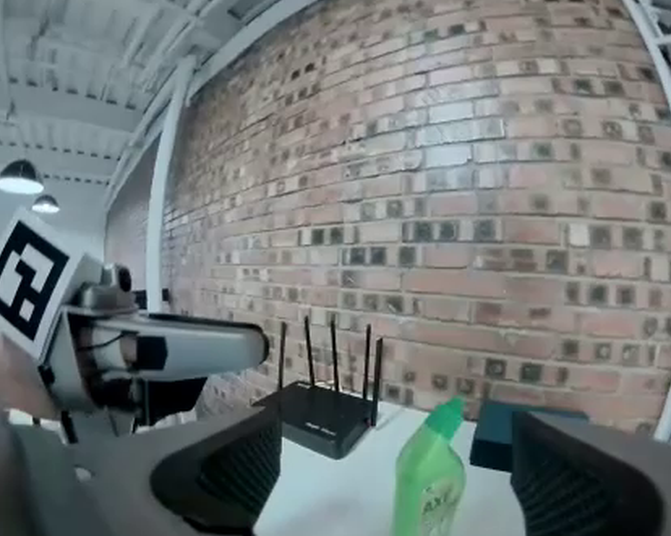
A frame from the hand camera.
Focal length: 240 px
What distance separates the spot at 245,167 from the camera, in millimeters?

Around 1000mm

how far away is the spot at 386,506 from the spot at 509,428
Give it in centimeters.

Around 26.3cm

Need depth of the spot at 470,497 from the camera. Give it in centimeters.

Around 25.7cm

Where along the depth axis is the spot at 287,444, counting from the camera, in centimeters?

Around 44.2cm

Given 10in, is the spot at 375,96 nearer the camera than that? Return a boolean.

False

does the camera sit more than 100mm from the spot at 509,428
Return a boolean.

True

